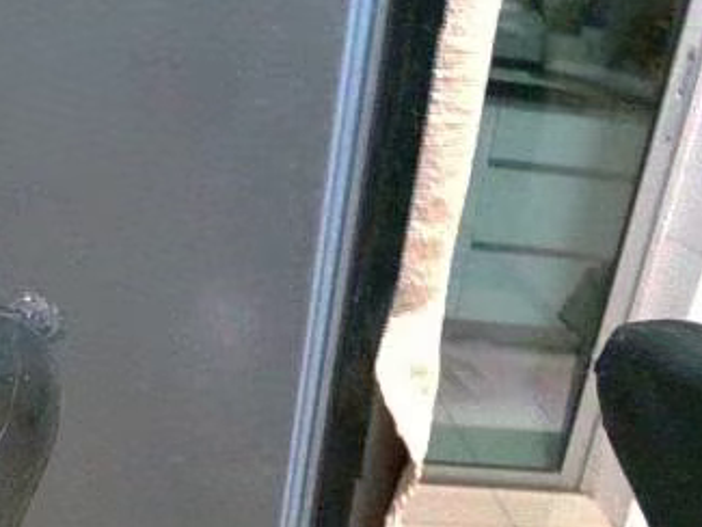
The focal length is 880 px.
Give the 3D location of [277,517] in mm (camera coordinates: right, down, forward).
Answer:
(-21, 75, 253)

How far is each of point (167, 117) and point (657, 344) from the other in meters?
0.143

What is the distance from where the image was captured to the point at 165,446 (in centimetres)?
23.7

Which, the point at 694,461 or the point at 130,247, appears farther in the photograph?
the point at 130,247

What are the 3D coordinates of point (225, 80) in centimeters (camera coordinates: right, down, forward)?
(-3.0, -4.4, 20.7)

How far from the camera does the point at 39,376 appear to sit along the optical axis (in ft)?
0.282

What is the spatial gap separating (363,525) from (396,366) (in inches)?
2.15

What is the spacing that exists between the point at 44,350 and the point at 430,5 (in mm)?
151

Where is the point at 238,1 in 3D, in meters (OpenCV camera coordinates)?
(-0.026, -0.061, 0.201)

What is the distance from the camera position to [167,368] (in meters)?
0.229

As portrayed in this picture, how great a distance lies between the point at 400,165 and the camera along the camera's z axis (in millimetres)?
223

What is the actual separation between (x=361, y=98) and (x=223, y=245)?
5.1 centimetres

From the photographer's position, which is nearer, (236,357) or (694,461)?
(694,461)

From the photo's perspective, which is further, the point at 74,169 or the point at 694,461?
the point at 74,169

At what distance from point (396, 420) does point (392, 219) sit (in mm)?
60

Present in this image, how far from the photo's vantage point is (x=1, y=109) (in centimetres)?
19.8

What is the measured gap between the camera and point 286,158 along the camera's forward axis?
0.217 meters

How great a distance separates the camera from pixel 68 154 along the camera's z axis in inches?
8.07

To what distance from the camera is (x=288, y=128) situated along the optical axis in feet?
0.702

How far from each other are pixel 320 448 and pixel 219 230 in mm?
72

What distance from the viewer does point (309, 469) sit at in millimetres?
249
